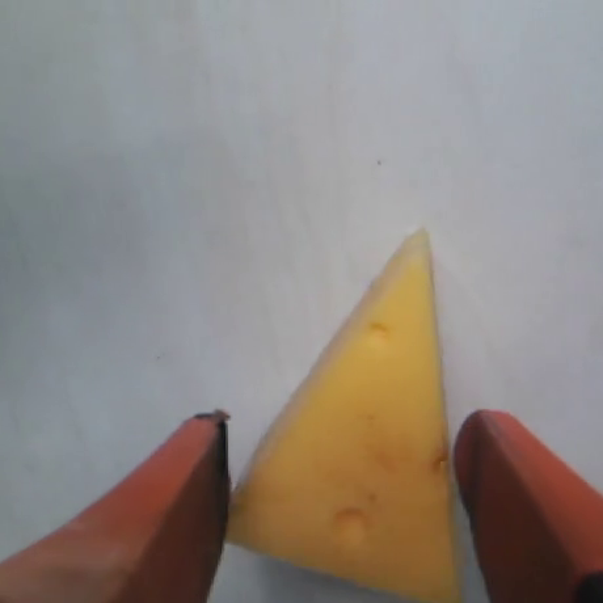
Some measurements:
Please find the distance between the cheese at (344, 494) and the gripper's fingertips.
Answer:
Looks like 0.7 cm.
